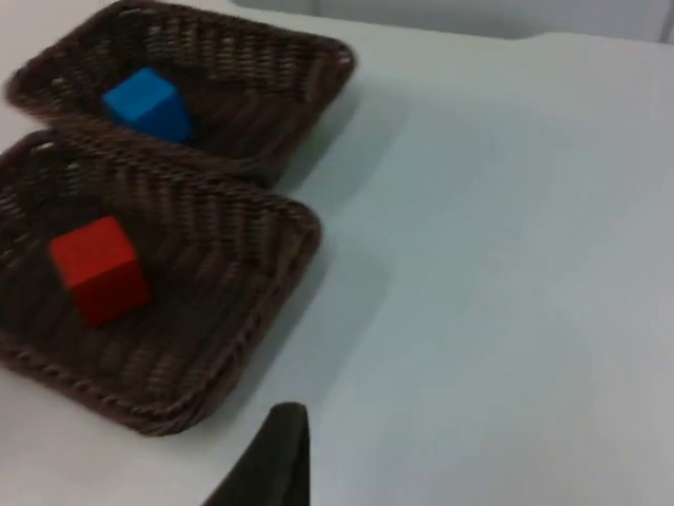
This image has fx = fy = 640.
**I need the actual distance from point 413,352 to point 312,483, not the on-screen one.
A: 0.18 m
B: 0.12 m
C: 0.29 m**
B: 0.12 m

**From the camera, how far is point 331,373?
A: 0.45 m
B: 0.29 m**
A: 0.45 m

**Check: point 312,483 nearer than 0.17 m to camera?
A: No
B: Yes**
A: No

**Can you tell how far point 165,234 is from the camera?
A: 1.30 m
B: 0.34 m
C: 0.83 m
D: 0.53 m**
D: 0.53 m

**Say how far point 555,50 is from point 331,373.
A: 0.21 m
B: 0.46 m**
B: 0.46 m

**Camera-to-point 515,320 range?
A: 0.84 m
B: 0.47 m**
B: 0.47 m

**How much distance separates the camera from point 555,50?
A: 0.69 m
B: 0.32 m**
A: 0.69 m

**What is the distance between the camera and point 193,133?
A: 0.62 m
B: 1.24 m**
A: 0.62 m

